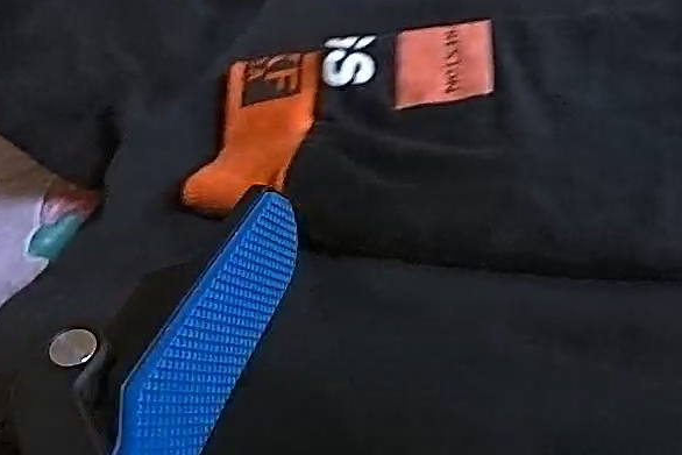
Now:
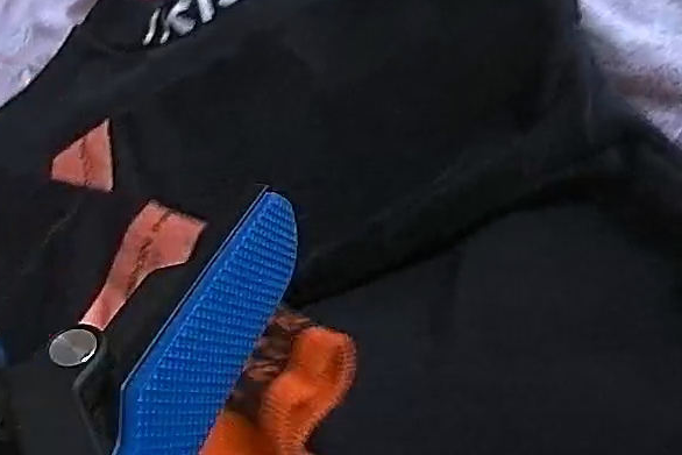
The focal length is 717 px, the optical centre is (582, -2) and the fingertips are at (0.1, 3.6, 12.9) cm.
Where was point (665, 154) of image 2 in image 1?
out of view
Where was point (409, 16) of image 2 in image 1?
out of view
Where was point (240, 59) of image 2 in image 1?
[671, 22]
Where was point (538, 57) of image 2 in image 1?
out of view
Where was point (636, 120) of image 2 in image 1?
out of view
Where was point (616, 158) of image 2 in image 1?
out of view
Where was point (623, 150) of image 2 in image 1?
out of view
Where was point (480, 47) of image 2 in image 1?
out of view
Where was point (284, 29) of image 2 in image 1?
out of view
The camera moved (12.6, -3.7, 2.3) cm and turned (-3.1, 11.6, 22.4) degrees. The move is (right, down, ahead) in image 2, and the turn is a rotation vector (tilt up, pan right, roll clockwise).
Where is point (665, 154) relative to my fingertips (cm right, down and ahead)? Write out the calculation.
Same point in image 1: out of view, so can't triangulate
Depth ≈ 19.2 cm
Right of the camera = (x − centre x) × depth / focal length = (665 − 582) × 19.2 / 717 = 2.2 cm
Down from the camera = (y − centre y) × depth / focal length = (154 − (-2)) × 19.2 / 717 = 4.2 cm
Offset = (right, down, depth) − fingertips = (2.2, 4.2, 19.2) − (0.1, 3.6, 12.9) = (2.1, 0.6, 6.3) cm
Would the fingertips close on that exact spot? no
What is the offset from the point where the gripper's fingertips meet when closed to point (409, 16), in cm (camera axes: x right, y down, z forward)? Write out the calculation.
Same point in image 1: out of view, so can't triangulate
Depth ≈ 27.9 cm
Right of the camera ≈ -6.9 cm
Down from the camera ≈ 0.7 cm
Offset = (right, down, depth) − fingertips = (-6.9, 0.7, 27.9) − (0.1, 3.6, 12.9) = (-7.0, -2.9, 15.0) cm
Would the fingertips close on that exact spot? no
